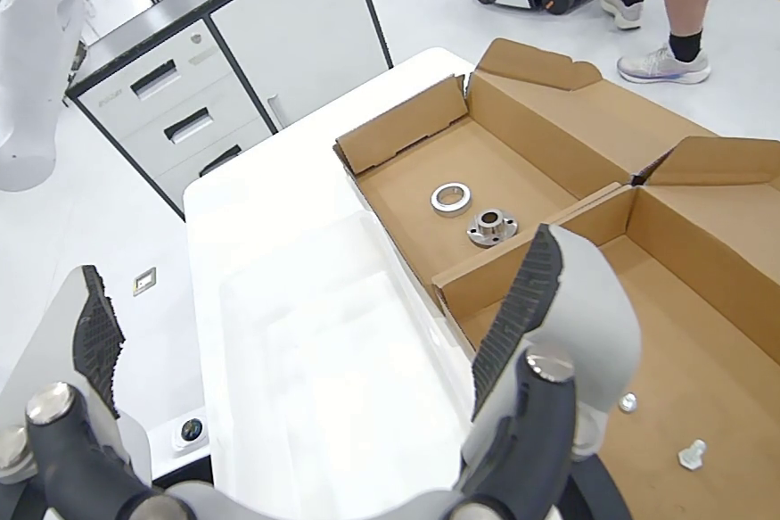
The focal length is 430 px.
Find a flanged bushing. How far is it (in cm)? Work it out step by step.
Location: (487, 229)
Edges: (470, 239), (511, 216)
Apparent size = sqrt((511 - 470)**2 + (239 - 216)**2) = 47 px
Actual size ~ 5.5 cm
Depth = focal length * actual size / apparent size = 430 * 5.5 / 47 = 50.3 cm
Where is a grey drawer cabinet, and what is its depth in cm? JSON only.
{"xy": [239, 79], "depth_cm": 106.3}
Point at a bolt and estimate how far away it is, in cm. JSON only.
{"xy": [693, 455], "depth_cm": 30.0}
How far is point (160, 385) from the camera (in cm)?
143.5
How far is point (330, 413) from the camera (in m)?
0.445
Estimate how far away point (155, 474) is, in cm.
83.7
